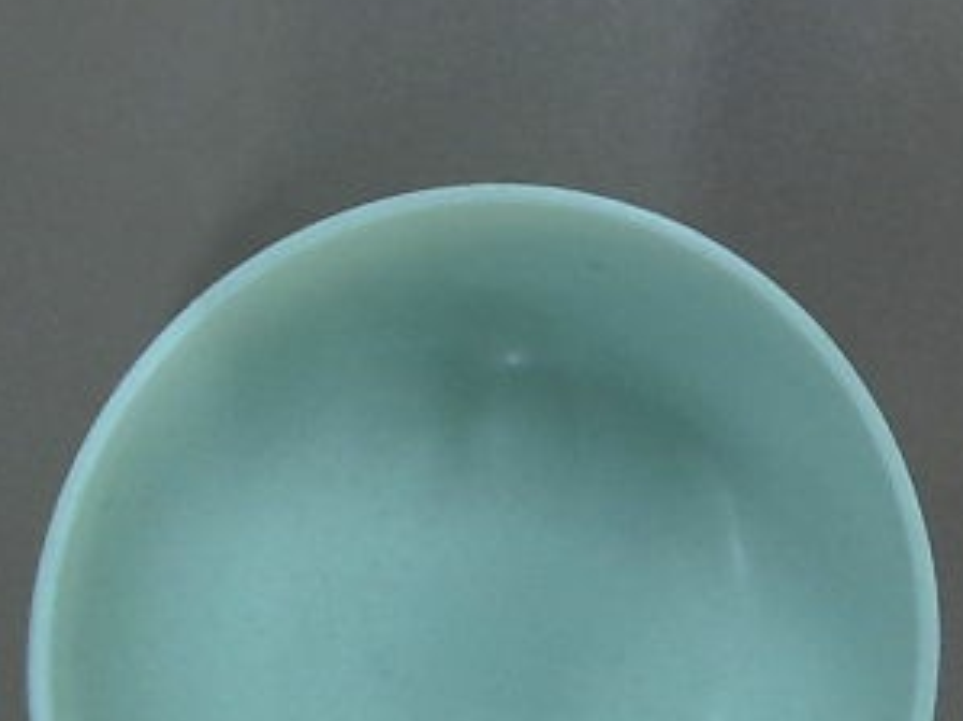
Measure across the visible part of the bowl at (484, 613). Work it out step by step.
Physical size ≈ 13.3 cm
Edge pixels: (40, 569), (932, 569)
Apparent size = 932 - 40 = 892 px
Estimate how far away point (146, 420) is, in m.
0.230
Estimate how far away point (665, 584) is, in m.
0.274
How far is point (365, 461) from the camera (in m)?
0.272
